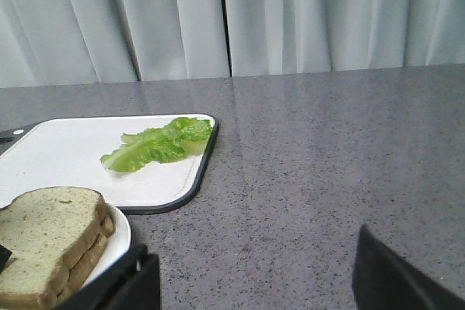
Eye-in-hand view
On the horizontal axis of the image, the gripper is positioned relative to the bread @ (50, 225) on the right.
Compared with the jaws, the plate @ (118, 244) is further to the left in the image.
